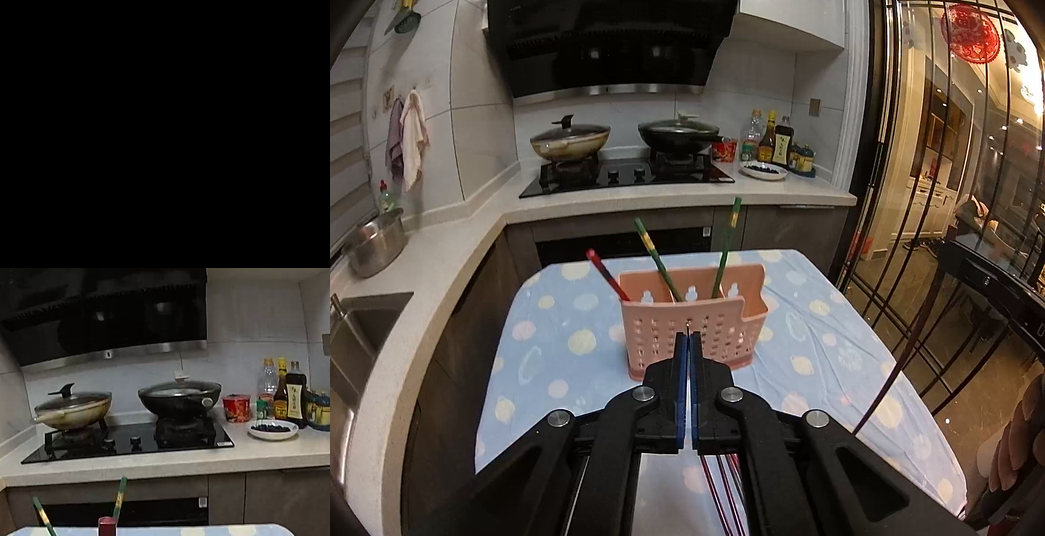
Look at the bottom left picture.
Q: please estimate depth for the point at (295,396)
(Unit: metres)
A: roughly 1.11 metres
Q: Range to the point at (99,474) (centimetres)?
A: roughly 85 centimetres
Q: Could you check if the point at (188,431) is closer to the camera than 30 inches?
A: no
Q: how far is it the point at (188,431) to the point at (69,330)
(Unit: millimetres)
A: roughly 671 millimetres
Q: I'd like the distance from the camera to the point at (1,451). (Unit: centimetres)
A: roughly 107 centimetres
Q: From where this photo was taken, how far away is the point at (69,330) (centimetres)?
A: roughly 125 centimetres
